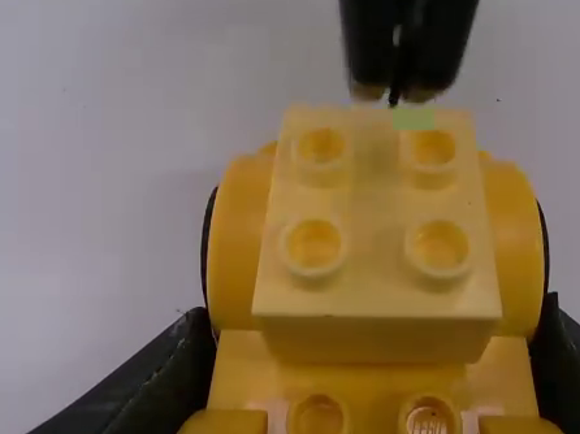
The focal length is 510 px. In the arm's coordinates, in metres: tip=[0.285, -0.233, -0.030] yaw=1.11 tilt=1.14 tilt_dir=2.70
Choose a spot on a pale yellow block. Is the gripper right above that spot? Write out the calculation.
Pale yellow block: pixel (377, 282)
Going straight down, the gripper lands at: (364, 339)
Offset right in the image ≈ 0.003 m
Offset up in the image ≈ -0.004 m
Image right, in the arm's axes = (cos(yaw), sin(yaw)) = (cos(1.11), sin(1.11)) = (0.445, 0.896)
Image up, in the arm's axes = (-sin(yaw), cos(yaw)) = (-0.896, 0.445)
Move = offset right · image right + offset up · image up = 0.003 · (0.445, 0.896) + (-0.004) · (-0.896, 0.445) = (0.005, 0.001) m
New position = tip + move = (0.285, -0.233) + (0.005, 0.001) = (0.290, -0.232) m
Length of the move = √(0.005² + 0.001²) = 0.005 m
Lined up (within 0.02 m)? 0.005 < 0.02, so yes
